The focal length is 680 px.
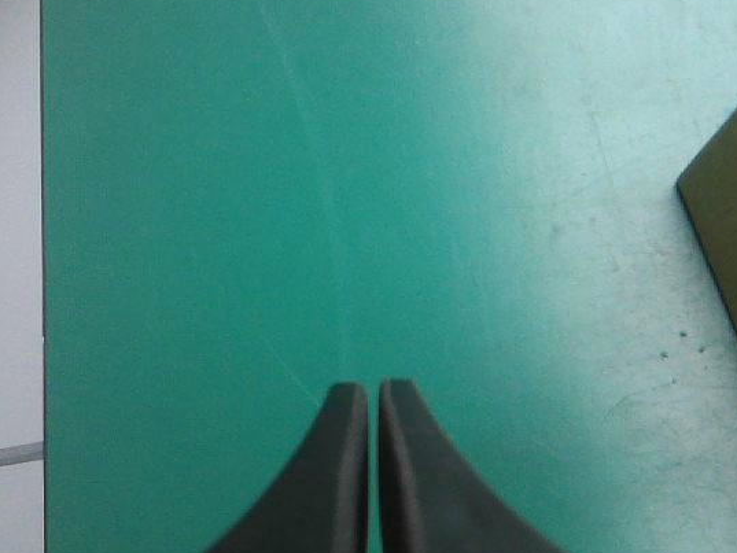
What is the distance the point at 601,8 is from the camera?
0.392m

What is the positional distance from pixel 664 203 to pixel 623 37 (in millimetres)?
103

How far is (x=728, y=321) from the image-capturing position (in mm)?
333

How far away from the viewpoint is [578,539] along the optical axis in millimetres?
327

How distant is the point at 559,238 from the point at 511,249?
2.6 cm

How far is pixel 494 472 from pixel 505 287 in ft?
0.313

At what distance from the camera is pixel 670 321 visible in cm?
34.1

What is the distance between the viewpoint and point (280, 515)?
3.05 inches

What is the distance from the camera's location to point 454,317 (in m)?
0.368

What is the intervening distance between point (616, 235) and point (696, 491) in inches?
5.07

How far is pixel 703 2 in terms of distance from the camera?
1.234 ft

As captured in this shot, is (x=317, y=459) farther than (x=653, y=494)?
No

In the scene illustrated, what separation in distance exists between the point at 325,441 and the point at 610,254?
296 mm

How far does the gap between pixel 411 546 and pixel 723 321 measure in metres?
0.311

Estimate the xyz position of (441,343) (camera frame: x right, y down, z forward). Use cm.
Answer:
(3.9, 3.6, 36.6)

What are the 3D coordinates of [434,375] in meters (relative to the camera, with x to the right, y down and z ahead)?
(0.035, 0.052, 0.362)

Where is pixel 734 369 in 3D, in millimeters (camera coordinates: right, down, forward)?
(173, 44, 326)

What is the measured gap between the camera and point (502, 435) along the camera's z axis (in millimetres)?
348

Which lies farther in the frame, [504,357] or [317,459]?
[504,357]

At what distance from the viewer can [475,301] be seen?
1.209ft
